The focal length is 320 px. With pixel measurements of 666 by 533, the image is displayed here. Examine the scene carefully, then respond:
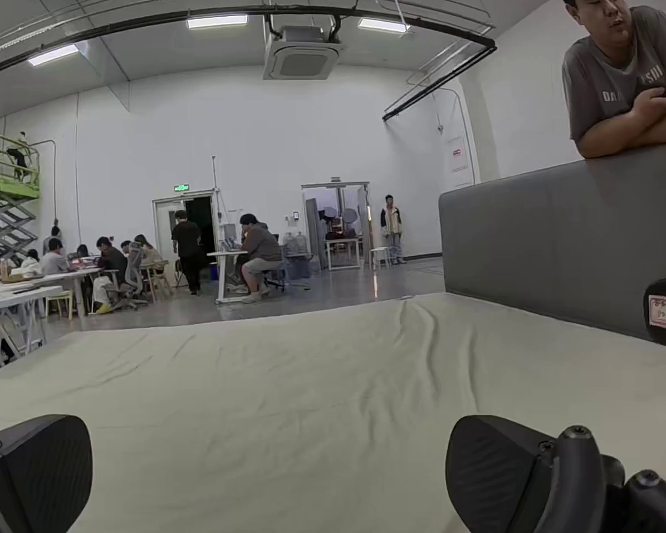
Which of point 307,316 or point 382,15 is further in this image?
point 382,15

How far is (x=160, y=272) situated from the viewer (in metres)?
5.337

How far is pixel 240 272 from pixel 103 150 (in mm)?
5022

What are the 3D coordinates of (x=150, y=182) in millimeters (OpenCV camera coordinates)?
(-4024, -1922, 6094)

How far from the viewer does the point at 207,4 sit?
12.951ft

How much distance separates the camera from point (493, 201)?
47.33 inches

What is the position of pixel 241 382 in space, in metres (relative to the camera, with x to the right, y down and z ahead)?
(-0.219, 0.291, 0.732)

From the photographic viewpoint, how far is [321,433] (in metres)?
0.515

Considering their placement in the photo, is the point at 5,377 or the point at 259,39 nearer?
the point at 5,377

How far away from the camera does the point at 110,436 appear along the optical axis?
0.443 meters

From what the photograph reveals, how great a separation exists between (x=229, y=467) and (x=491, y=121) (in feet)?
28.970

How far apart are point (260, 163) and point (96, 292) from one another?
452.9cm

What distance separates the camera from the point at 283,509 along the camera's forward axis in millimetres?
334

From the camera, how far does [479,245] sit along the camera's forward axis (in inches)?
52.19

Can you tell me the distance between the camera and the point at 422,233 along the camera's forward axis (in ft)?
26.575

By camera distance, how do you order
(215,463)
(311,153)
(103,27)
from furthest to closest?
(311,153) → (103,27) → (215,463)

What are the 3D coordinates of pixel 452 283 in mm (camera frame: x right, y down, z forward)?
(609, 84, 1556)

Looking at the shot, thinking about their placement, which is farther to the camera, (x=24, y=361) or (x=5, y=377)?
(x=24, y=361)

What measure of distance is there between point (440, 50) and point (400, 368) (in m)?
8.512

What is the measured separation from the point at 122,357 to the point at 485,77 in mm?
9142

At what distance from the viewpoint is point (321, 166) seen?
7258 millimetres

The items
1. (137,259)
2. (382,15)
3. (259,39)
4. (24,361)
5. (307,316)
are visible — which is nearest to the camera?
(24,361)

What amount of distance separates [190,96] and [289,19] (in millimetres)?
3009
